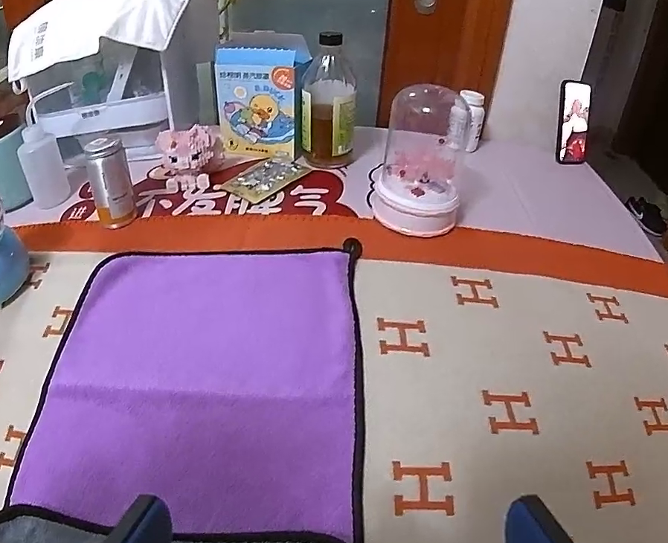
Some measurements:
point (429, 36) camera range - 68.9cm.
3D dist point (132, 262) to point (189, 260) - 6.7cm.
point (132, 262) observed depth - 47.5cm.
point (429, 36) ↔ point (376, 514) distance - 71.4cm.
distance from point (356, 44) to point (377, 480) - 77.4cm.
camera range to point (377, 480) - 31.3cm.
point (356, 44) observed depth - 80.3cm.
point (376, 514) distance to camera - 29.2cm.
